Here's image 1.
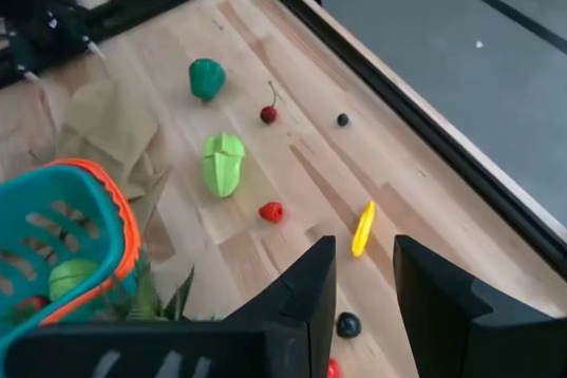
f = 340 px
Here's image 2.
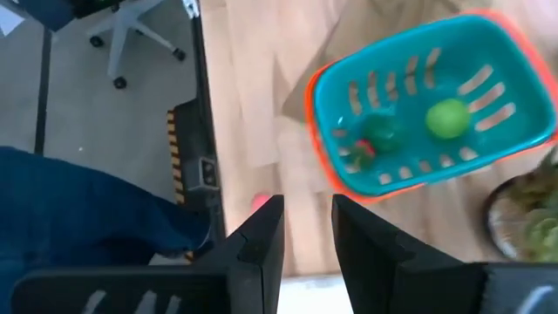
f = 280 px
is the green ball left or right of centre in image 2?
right

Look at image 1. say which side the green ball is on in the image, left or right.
left

